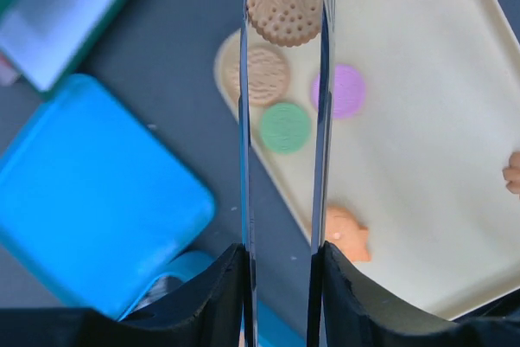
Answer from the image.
**Question:** Give the along-axis distance from the fingertip plane to the pink cookie at <348, 80>. Use centimetres.
**Answer:** 18.3 centimeters

**Question:** How far is it, along the gripper's heading, from the fingertips to the orange cookie at <285, 22>, in centimetres?
**Answer:** 10.0 centimeters

**Question:** Which direction and how far sideways to align the fingertips with the blue lid, in centimetres?
**Answer:** 17.7 centimeters to the left

**Question:** How far left or right of the fingertips is the pink cookie at <348, 80>, in centimetres?
**Answer:** 5.4 centimeters to the right

